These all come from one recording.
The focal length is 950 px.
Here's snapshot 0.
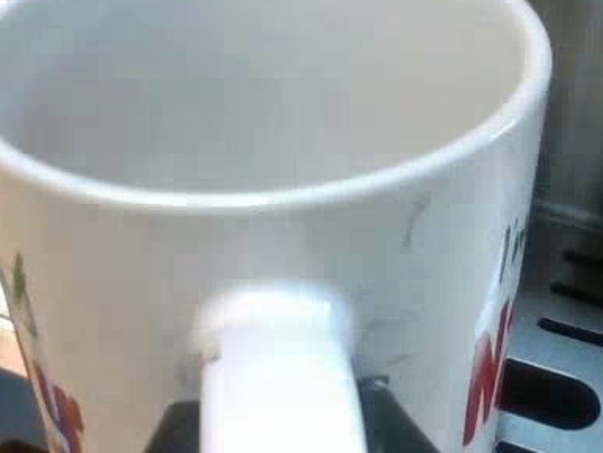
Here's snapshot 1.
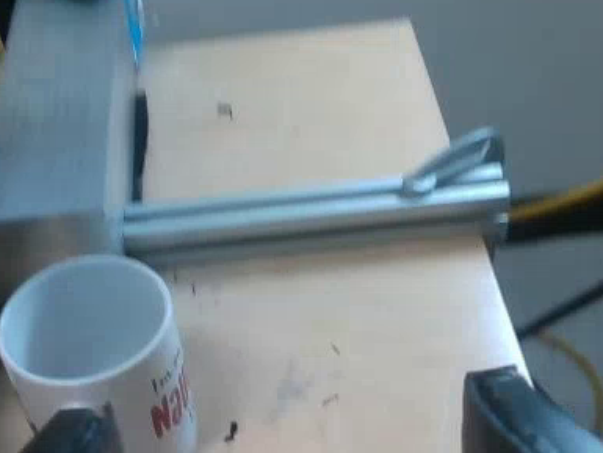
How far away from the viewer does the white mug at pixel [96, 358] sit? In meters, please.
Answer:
That's 0.500m.
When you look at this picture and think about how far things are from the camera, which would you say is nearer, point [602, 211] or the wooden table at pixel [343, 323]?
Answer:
The wooden table at pixel [343, 323] sits closer.
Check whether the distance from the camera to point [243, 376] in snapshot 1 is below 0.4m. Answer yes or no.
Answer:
No
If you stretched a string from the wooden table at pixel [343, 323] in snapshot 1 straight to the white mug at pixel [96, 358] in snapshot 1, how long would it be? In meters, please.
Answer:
Somewhere around 0.145m.
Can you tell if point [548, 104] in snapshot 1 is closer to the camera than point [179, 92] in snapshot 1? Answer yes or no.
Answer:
No
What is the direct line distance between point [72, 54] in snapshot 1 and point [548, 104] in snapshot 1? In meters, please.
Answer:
1.008m
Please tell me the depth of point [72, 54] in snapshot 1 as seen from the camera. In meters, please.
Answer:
Close to 0.649m.
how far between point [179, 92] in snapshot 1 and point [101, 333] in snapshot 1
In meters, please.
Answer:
About 0.305m.
